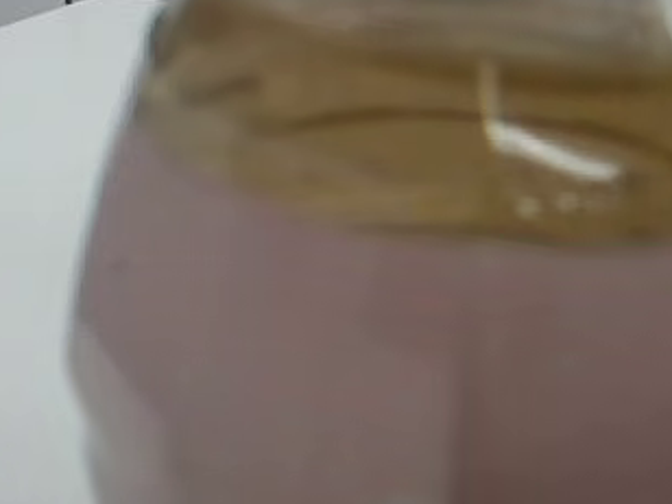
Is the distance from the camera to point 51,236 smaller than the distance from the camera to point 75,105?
yes
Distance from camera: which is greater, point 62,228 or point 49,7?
point 49,7
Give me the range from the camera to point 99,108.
about 56.3 cm
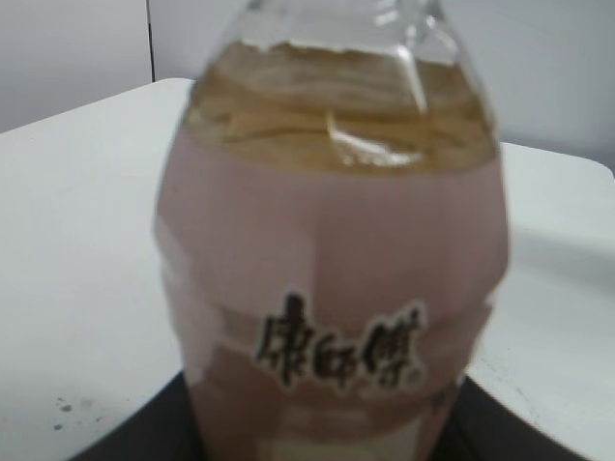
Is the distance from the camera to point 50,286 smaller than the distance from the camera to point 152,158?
yes
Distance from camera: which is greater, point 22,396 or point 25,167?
point 25,167
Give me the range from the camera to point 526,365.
about 28.5 cm
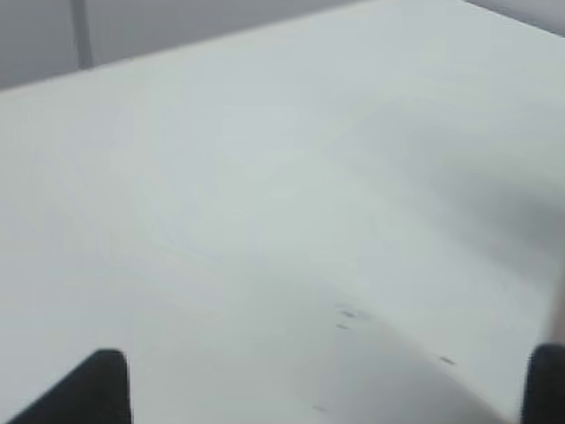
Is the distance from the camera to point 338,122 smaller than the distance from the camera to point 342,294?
no
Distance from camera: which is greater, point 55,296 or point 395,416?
point 55,296
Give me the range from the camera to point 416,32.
about 71.7 cm
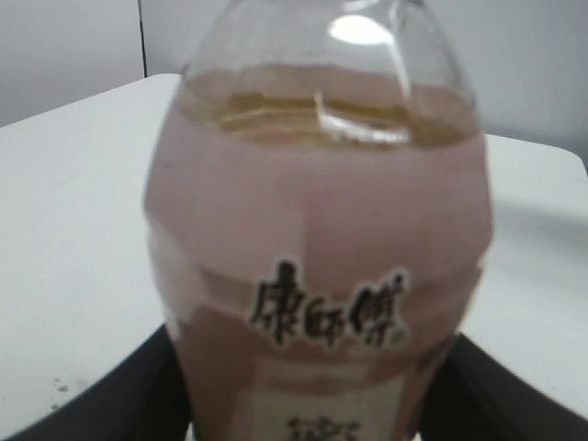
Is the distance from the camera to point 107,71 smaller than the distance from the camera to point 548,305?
no
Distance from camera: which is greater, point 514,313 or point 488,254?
point 488,254
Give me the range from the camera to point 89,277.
about 31.3 cm
